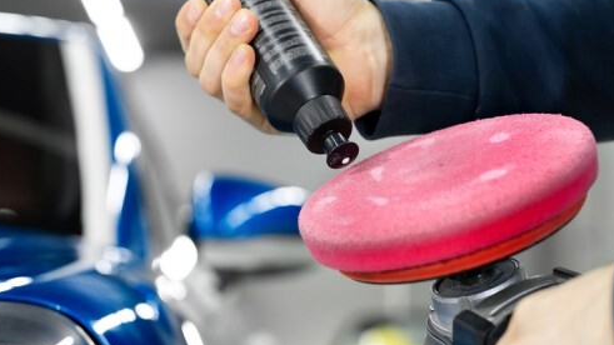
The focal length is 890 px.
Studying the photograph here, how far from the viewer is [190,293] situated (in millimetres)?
1443

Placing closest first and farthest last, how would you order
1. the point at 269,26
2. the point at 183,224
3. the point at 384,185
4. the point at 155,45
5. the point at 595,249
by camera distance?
the point at 384,185
the point at 269,26
the point at 183,224
the point at 595,249
the point at 155,45

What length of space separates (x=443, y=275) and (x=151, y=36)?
797 centimetres

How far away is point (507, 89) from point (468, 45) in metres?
0.07

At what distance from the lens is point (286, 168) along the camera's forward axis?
333 inches

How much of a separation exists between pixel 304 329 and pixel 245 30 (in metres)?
7.30

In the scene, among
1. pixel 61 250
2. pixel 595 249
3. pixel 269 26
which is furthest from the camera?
pixel 595 249

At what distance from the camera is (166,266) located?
1.47 meters

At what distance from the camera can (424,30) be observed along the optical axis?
3.32ft

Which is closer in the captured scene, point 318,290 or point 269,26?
point 269,26

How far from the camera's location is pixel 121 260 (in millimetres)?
1205

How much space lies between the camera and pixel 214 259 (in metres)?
2.04

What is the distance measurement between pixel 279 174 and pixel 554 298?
7.87 metres

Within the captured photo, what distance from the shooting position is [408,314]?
7286 mm

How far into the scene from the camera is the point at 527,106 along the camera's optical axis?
3.46ft

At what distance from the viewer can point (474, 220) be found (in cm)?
63

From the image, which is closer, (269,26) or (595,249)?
(269,26)

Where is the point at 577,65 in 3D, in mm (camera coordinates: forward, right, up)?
(1061, 325, 128)

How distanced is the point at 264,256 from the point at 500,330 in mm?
1210

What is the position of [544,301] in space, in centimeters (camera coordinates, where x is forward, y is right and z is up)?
(58, 16, -9)

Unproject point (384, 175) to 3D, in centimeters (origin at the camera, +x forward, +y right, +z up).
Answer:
(80, 7, 0)

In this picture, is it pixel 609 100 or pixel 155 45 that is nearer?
pixel 609 100

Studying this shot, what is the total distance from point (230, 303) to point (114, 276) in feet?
5.20
